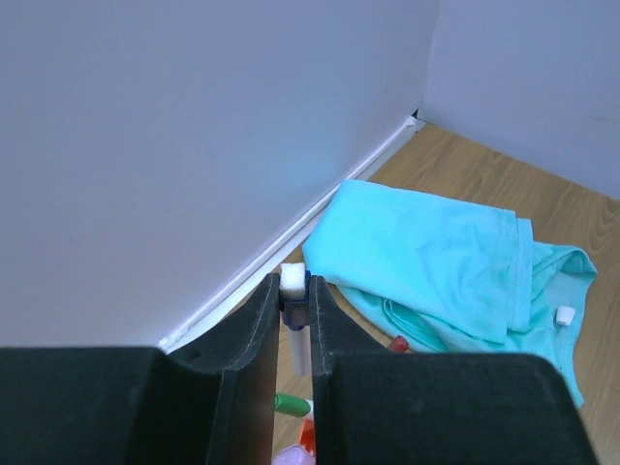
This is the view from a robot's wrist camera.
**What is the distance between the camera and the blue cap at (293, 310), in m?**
0.140

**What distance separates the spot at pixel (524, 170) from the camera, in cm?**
56.2

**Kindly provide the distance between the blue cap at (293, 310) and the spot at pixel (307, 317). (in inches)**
0.3

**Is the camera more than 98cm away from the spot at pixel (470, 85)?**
Nope

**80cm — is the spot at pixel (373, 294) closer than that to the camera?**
Yep

